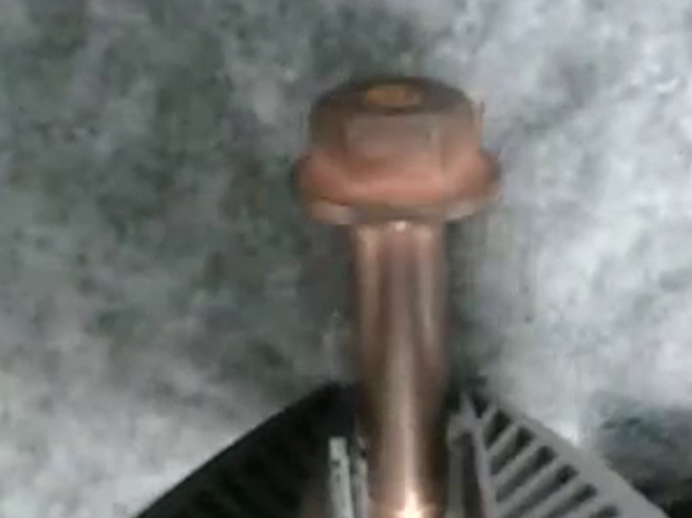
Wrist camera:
I'd like the distance from the camera to the spot at (x=579, y=306).
a) 11.3 cm
b) 3.5 cm
c) 1.9 cm
d) 6.3 cm
=> a) 11.3 cm
So how far away from us is the spot at (x=401, y=477) in this picture?
a) 5.8 cm
b) 21.7 cm
c) 11.2 cm
d) 42.0 cm
=> c) 11.2 cm
What's the depth of the spot at (x=102, y=498) in this frame?
a) 12.3 cm
b) 22.5 cm
=> a) 12.3 cm
The copper-coloured bolt at (x=401, y=283) — depth?
a) 23.2 cm
b) 10.7 cm
=> b) 10.7 cm
Quick one: depth of the spot at (x=660, y=440)?
a) 6.9 cm
b) 11.9 cm
=> b) 11.9 cm
